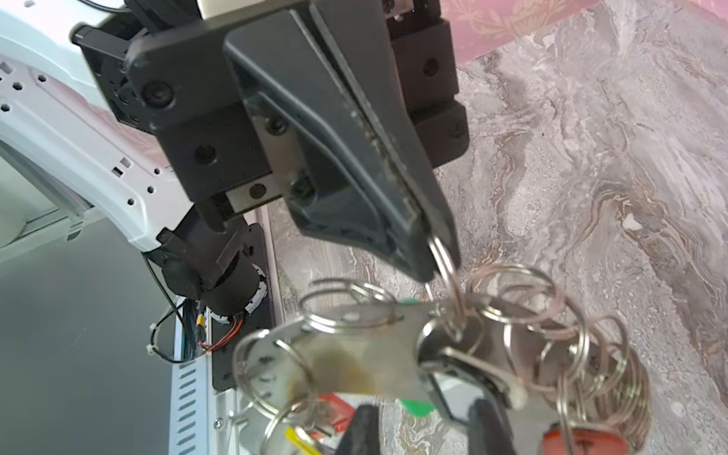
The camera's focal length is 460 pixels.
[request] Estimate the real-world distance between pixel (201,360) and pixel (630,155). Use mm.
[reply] 541 millimeters
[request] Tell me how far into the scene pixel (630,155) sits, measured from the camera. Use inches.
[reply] 20.1 inches
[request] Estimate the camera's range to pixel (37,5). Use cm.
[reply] 27.7 centimeters
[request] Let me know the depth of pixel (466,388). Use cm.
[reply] 10.0 centimeters
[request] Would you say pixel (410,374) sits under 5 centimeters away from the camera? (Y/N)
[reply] N
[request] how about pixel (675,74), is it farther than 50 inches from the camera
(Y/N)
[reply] N
